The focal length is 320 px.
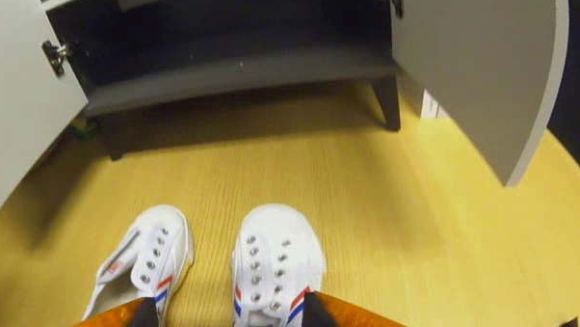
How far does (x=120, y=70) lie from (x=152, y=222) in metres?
0.368

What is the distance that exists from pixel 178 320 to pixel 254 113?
40.8cm

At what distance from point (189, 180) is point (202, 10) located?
1.442 ft

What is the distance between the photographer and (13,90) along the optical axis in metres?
0.242

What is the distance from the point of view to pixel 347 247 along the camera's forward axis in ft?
1.063

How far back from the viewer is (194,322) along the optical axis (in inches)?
10.34

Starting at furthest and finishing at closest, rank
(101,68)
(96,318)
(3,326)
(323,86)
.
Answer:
1. (323,86)
2. (101,68)
3. (3,326)
4. (96,318)

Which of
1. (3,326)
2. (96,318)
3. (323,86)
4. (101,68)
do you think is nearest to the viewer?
(96,318)

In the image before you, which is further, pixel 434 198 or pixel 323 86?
pixel 323 86

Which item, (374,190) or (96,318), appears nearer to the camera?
(96,318)

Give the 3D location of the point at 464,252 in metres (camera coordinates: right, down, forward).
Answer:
(0.206, 0.110, 0.299)

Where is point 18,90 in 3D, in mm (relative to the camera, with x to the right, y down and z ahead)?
(-315, -104, 251)

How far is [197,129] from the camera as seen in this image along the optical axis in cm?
52.6

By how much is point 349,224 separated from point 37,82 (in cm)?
43.9

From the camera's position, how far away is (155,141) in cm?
51.2

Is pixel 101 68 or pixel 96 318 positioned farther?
pixel 101 68

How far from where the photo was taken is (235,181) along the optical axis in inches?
16.48

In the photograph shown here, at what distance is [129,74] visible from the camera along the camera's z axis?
1.525 feet

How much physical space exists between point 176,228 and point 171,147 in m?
0.233

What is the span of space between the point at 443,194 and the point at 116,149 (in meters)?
0.520

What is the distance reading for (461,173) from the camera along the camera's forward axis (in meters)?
0.392

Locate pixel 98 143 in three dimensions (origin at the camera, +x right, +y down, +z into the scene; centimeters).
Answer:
(-38.1, -4.8, 53.3)

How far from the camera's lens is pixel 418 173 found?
40.0 cm
